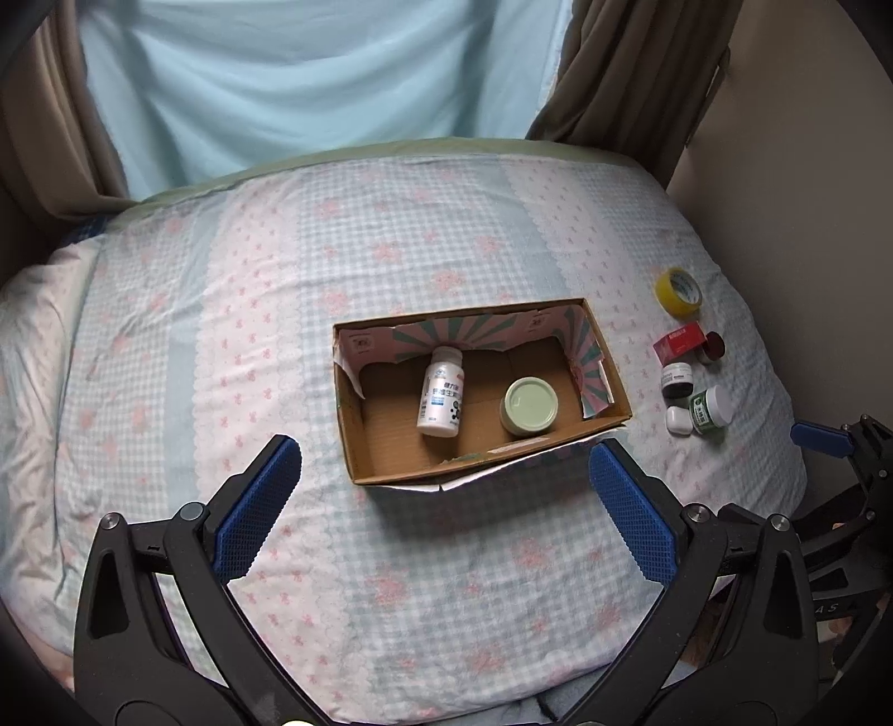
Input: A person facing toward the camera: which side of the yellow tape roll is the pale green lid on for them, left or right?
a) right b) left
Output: a
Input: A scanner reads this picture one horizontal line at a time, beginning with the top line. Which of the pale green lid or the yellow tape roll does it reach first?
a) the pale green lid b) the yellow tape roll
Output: b
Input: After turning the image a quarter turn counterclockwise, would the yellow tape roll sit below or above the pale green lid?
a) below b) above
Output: b
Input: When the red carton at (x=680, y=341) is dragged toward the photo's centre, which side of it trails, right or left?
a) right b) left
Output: a
